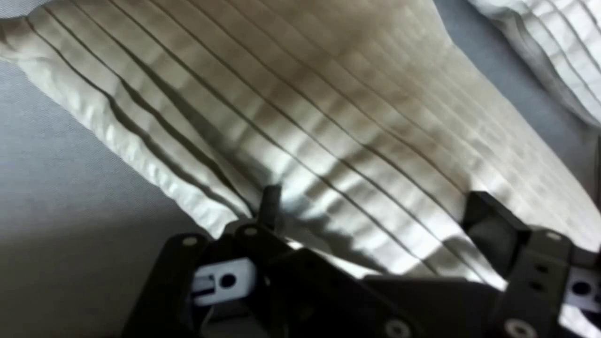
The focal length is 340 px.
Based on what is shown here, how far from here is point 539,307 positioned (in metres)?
0.075

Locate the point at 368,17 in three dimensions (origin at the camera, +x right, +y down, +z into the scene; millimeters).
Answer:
(35, -82, 186)

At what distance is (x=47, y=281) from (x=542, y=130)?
0.515 m

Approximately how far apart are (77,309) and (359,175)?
29.1cm

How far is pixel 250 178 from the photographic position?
16.1 cm

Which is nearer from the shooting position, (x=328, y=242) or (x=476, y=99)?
(x=328, y=242)

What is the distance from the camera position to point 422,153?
165mm

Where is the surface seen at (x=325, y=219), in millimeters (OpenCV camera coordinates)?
(10, 23, 157)

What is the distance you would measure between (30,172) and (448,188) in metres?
0.314

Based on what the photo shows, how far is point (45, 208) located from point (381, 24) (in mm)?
297

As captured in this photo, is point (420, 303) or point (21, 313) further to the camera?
point (21, 313)

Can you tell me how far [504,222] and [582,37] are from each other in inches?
9.49

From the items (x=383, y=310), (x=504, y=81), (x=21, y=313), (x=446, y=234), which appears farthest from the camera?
(x=504, y=81)

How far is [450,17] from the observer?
34.3 cm

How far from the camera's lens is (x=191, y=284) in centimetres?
9.1

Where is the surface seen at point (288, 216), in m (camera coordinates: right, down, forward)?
(-0.007, 0.022, 0.161)

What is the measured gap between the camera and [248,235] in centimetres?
11.3

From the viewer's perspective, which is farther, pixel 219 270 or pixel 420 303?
pixel 219 270

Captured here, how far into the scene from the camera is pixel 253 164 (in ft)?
0.522

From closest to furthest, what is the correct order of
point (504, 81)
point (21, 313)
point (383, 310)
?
point (383, 310) < point (21, 313) < point (504, 81)

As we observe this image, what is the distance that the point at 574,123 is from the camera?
1.295 ft

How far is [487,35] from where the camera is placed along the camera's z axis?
13.92 inches
